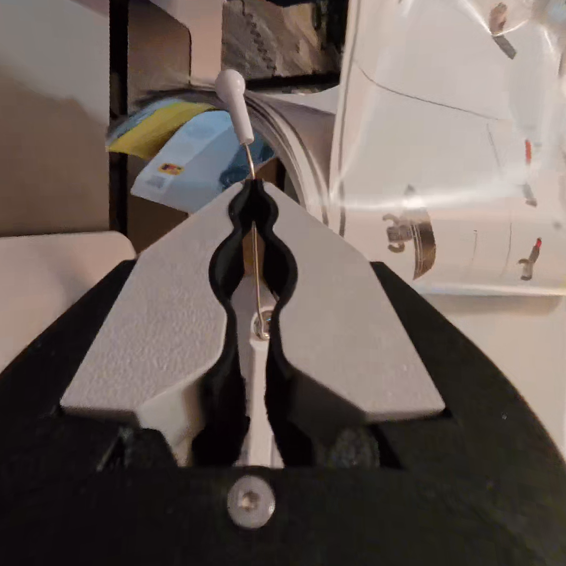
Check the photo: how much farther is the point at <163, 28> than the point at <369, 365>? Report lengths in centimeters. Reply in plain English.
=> The range offset of the point at <163, 28> beyond the point at <369, 365> is 25 cm.
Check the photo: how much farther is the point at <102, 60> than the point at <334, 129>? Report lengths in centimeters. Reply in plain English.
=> The range offset of the point at <102, 60> beyond the point at <334, 129> is 13 cm.
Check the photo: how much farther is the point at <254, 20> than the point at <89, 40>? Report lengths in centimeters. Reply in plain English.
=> The range offset of the point at <254, 20> beyond the point at <89, 40> is 187 cm.
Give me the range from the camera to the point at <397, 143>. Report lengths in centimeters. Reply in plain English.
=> Looking through the camera, the point at <397, 143> is about 16 cm away.
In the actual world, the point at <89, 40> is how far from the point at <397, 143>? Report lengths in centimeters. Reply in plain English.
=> The estimated distance from the point at <397, 143> to the point at <89, 40> is 24 cm.
